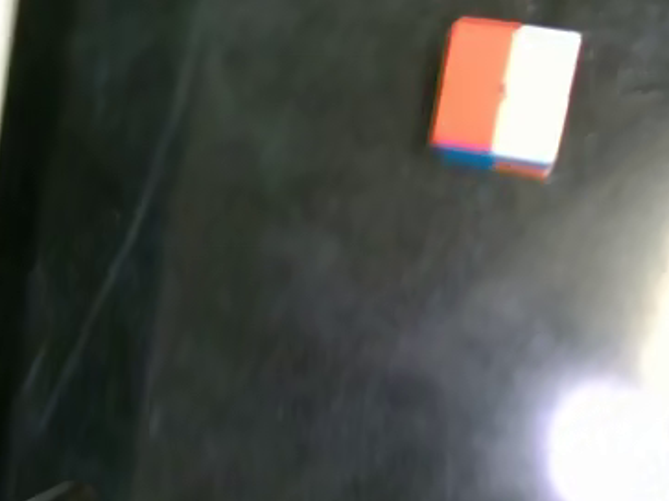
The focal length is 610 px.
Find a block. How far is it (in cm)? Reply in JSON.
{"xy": [509, 69], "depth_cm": 26.0}
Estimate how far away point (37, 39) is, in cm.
33.2
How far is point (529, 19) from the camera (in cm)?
28.4
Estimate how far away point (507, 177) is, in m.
0.291
